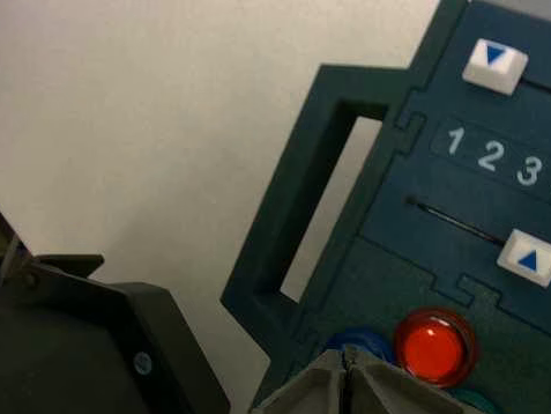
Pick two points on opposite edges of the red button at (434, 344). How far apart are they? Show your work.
Real span ≈ 3.2 cm
Edge pixels: (398, 326), (473, 363)
Span in pixels = √((473 − 398)² + (363 − 326)²) = 84 px
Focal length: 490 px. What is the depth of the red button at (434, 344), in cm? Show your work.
Depth = focal length × real span ÷ span in pixels = 490 × 3.2 ÷ 84 = 18.7 cm
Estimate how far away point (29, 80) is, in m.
0.397
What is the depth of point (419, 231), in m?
0.196
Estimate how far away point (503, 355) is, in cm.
18.6
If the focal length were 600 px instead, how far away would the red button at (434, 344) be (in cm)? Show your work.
Depth = focal length × real span ÷ span in pixels = 600 × 3.2 ÷ 84 = 22.9 cm
